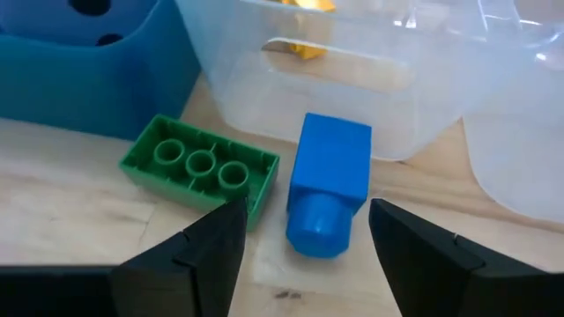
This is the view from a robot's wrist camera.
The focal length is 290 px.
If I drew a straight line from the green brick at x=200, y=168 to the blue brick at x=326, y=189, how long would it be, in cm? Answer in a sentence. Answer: The distance is about 6.0 centimetres.
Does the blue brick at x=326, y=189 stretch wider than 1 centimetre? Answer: Yep
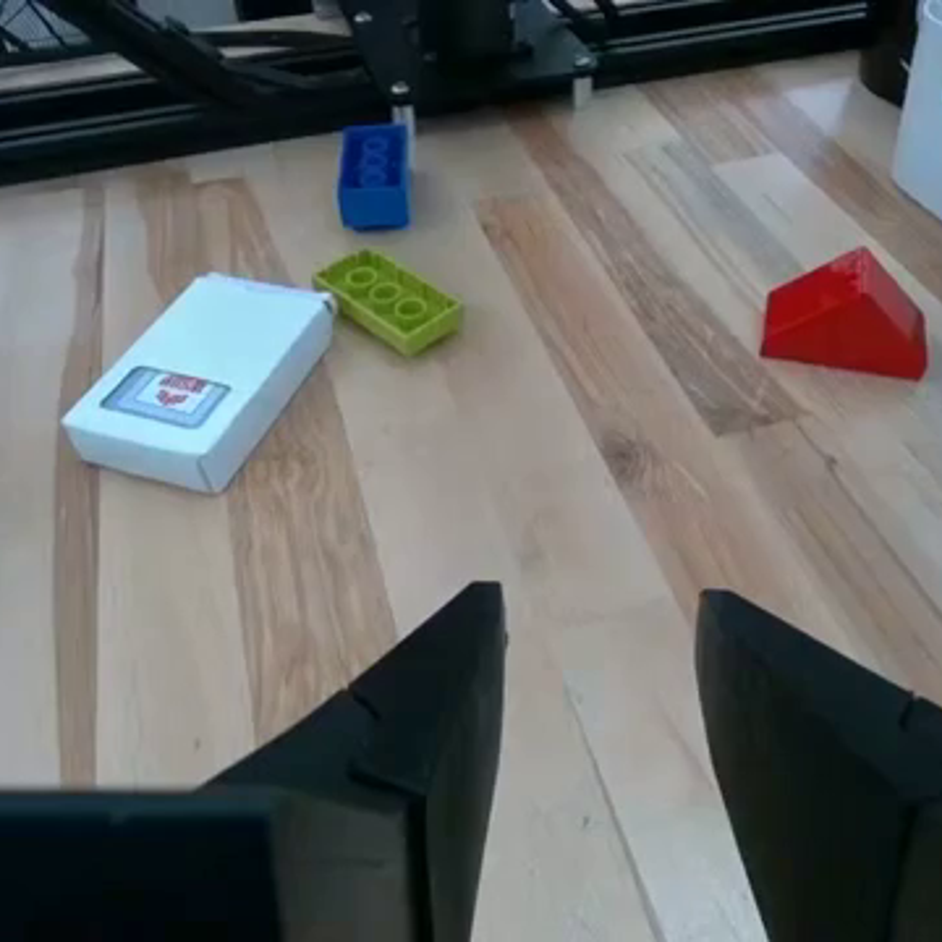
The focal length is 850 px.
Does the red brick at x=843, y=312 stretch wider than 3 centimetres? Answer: Yep
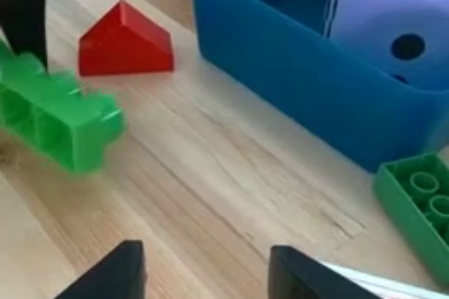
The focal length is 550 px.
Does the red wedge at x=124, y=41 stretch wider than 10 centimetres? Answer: Nope
